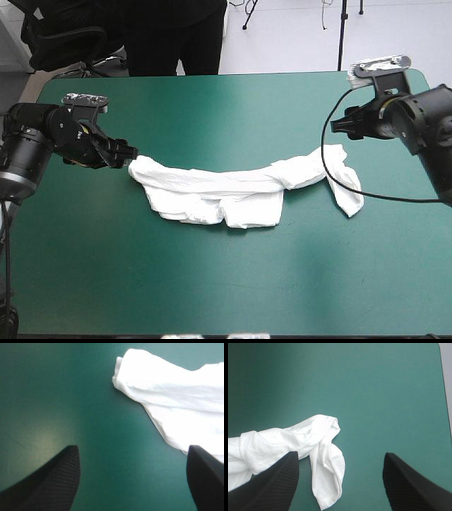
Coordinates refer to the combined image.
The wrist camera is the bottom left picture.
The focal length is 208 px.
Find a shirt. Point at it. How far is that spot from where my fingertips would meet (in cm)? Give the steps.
Where the fingertips would meet: at (135, 459), depth ≈ 12.0 cm
Shirt: at (202, 394), depth ≈ 28.0 cm
Ahead = object depth − fingertip depth = 28.0 − 12.0 = 16.0 cm
Right of the fingertips ≈ 9.2 cm
Down from the fingertips ≈ -4.6 cm
Distance = √(ahead² + right² + down²) = √(16.0² + 9.2² + (-4.6)²) = 19.0 cm
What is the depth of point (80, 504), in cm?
30.6
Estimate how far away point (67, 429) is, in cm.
30.8
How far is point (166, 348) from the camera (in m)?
0.308
